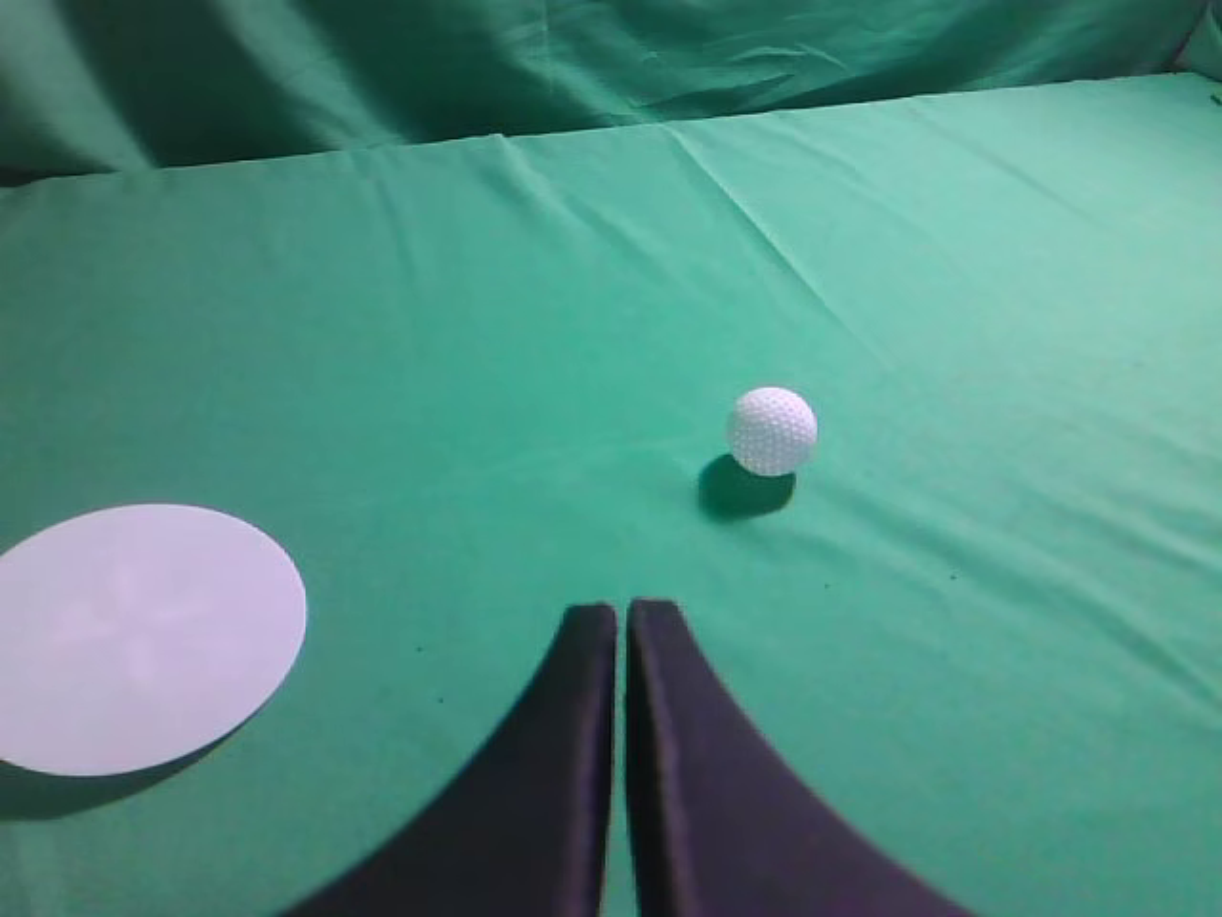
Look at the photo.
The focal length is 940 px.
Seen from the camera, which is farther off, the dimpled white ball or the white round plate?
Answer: the dimpled white ball
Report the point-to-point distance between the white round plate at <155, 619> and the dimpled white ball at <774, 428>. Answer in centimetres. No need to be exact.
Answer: 25 centimeters
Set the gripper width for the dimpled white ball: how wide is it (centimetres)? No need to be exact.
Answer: 4 centimeters
